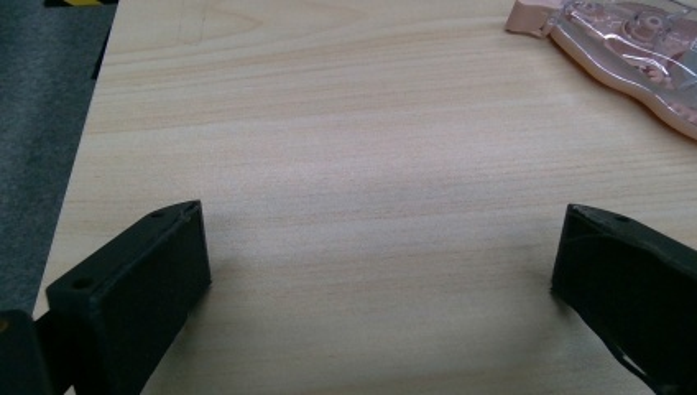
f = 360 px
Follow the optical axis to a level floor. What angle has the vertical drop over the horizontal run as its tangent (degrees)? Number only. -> 64
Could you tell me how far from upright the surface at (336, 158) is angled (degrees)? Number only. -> 90
